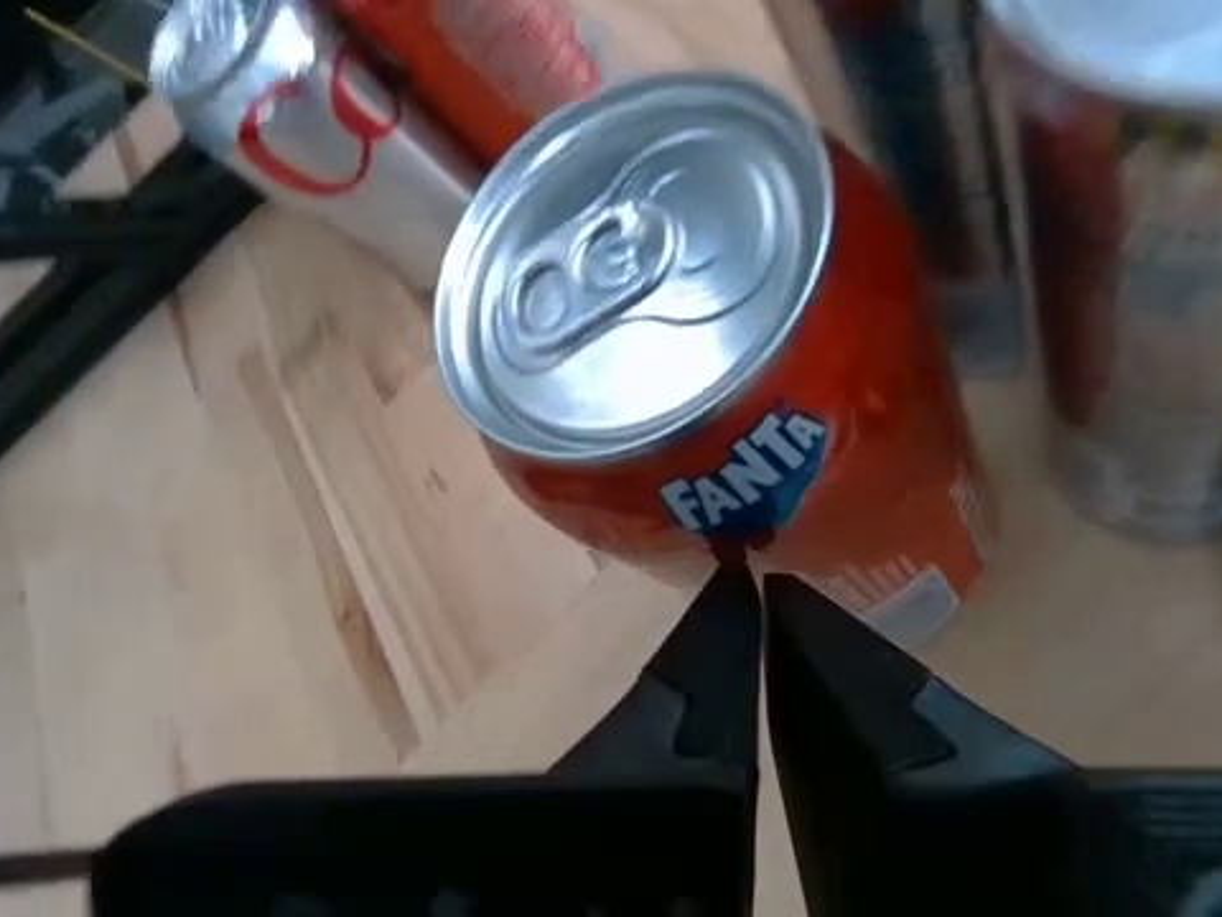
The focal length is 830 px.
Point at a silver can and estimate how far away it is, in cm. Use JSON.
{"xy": [288, 110], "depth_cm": 26.8}
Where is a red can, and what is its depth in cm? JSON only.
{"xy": [696, 368], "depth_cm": 9.1}
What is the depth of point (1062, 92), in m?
0.07
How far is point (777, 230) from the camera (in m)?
0.09
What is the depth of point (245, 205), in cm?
44.1
